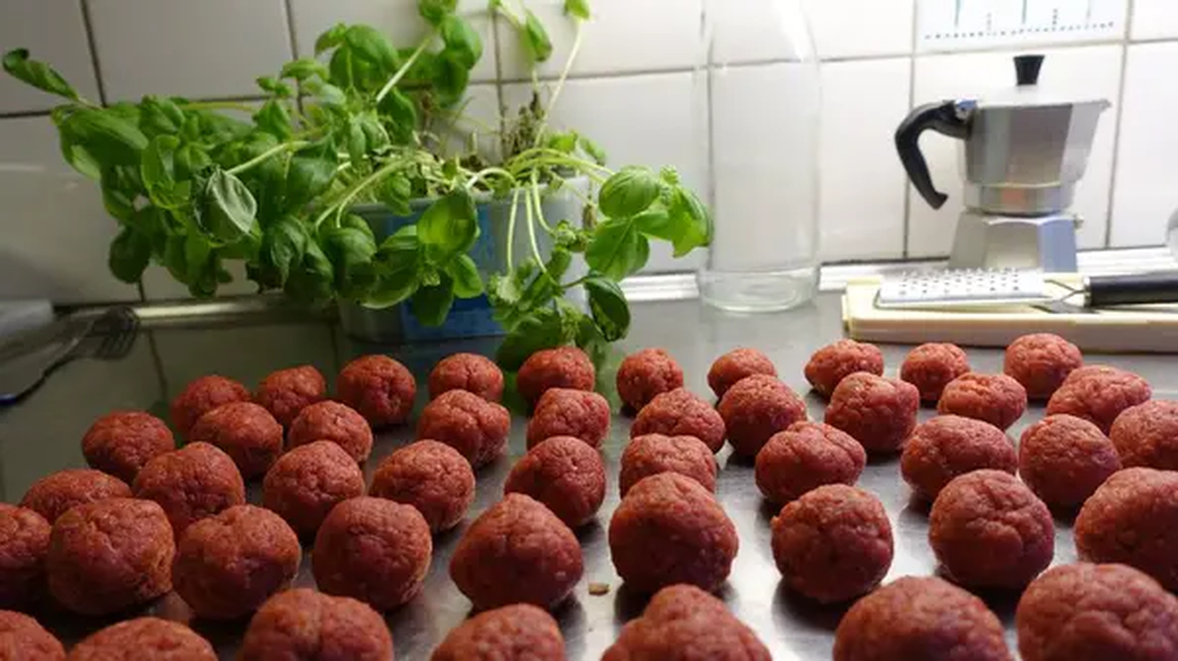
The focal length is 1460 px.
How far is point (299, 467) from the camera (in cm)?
73.6
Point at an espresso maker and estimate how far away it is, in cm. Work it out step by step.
Location: (1010, 171)
Endpoints: (1016, 57), (1019, 267)
Apparent span = √((1019 - 1016)² + (267 - 57)²) = 210 px
Actual span ≈ 14.5 cm
Distance = focal length × actual span / apparent span = 1460 × 14.5 / 210 = 100.8 cm
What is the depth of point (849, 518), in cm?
67.4
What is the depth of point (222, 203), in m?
0.784
